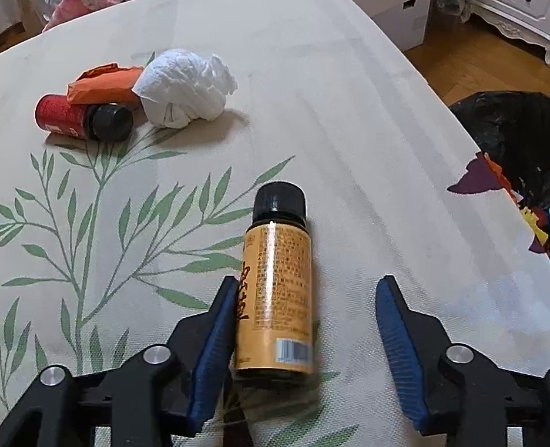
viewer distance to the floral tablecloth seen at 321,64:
0.204 m.
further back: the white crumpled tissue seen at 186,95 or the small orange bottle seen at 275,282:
The white crumpled tissue.
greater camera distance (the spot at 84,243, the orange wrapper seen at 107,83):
The orange wrapper seen at 107,83.
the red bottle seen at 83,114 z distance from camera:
0.171 m.
